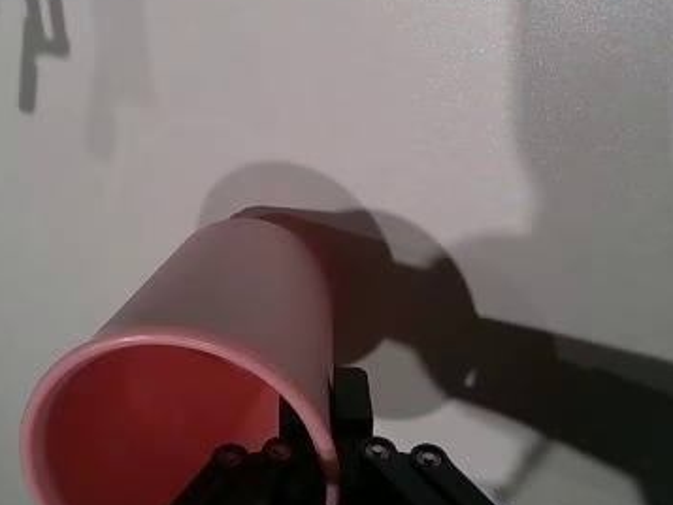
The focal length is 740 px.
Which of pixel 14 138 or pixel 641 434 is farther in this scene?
pixel 14 138

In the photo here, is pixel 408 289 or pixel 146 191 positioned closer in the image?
pixel 408 289

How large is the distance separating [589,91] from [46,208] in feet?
0.654

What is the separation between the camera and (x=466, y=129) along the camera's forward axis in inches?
7.53

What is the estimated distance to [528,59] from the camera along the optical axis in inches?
7.01

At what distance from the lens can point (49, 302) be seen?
0.971 ft

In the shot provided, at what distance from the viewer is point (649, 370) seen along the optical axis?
19.6cm

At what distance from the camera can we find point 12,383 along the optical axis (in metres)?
0.330

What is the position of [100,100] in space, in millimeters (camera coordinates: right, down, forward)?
(-80, -52, 243)

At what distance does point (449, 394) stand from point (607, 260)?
64 millimetres

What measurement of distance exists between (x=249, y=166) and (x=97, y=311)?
101mm

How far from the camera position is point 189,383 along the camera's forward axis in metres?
0.204

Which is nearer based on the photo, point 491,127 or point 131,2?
point 491,127

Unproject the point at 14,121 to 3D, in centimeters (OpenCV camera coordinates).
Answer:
(-12.1, -4.9, 26.6)

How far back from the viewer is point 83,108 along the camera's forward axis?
0.813 feet

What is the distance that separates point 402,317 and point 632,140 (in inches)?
3.25

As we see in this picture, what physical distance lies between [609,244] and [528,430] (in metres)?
0.062

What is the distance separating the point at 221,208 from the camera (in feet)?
0.781

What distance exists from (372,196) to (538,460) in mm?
89

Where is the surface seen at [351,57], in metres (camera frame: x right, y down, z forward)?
(0.004, -0.053, 0.198)

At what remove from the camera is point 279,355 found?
150 millimetres

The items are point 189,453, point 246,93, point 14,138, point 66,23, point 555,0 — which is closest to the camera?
point 555,0

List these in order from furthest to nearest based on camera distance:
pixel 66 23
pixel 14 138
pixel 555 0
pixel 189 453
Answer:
1. pixel 14 138
2. pixel 66 23
3. pixel 189 453
4. pixel 555 0
